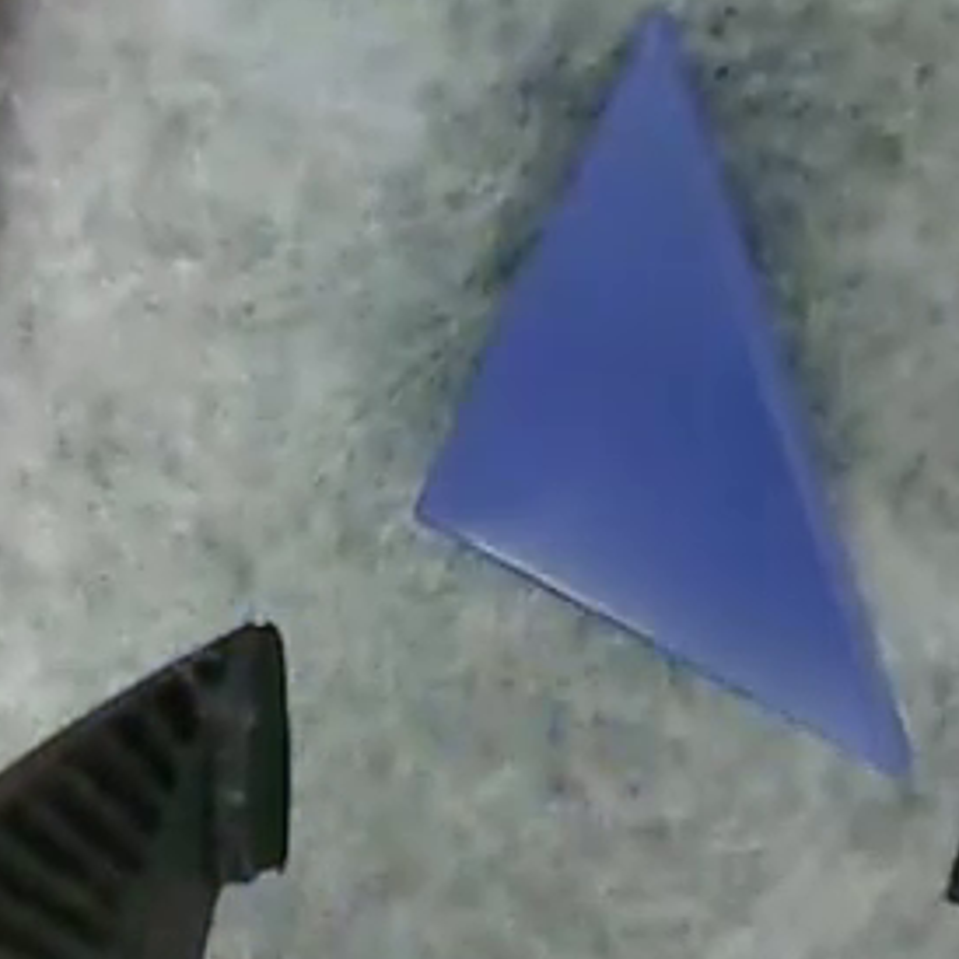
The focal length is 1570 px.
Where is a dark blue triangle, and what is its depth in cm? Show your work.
Location: (663, 414)
Edges: (416, 512), (790, 392)
Apparent size = √((790 − 416)² + (512 − 392)²) = 393 px
Real size ≈ 3.3 cm
Depth = focal length × real size / apparent size = 1570 × 3.3 / 393 = 13.2 cm
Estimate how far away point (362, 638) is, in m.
0.15
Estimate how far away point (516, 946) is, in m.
0.17
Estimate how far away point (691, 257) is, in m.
0.13
